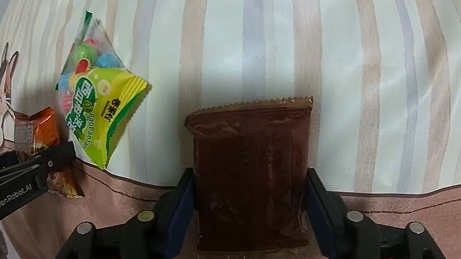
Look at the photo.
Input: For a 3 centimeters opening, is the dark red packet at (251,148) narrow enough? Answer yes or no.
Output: No.
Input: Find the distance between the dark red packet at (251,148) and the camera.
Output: 0.104 meters.
